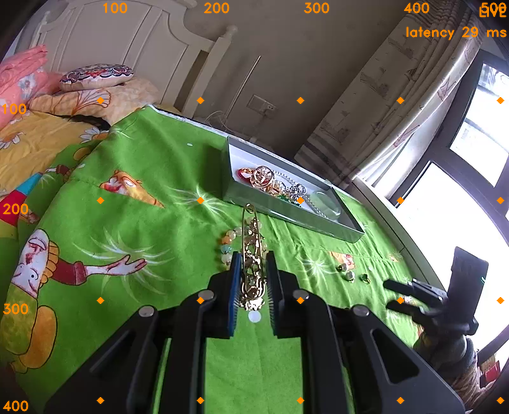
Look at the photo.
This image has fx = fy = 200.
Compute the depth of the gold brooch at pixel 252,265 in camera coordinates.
around 116 millimeters
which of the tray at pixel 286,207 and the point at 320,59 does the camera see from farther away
the point at 320,59
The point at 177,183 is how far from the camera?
around 221 millimeters
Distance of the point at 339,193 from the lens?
around 610 millimeters
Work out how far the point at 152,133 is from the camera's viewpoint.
around 275 millimeters
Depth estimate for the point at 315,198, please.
around 382 millimeters
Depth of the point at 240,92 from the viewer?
around 908 millimeters
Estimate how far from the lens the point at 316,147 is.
around 930 millimeters
